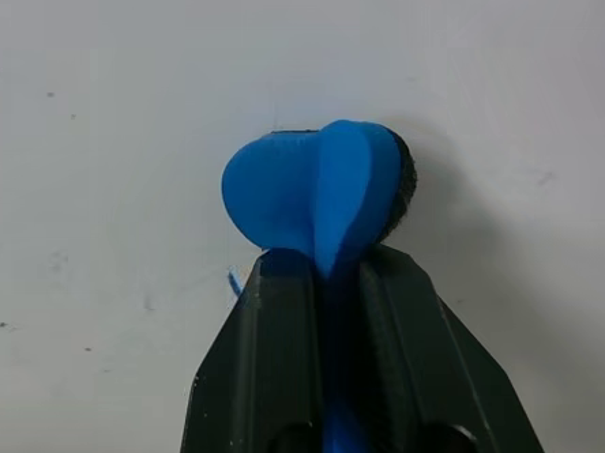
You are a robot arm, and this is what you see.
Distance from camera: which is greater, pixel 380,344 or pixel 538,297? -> pixel 538,297
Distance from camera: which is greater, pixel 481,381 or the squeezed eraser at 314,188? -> squeezed eraser at 314,188
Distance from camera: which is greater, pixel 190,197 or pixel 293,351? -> pixel 190,197
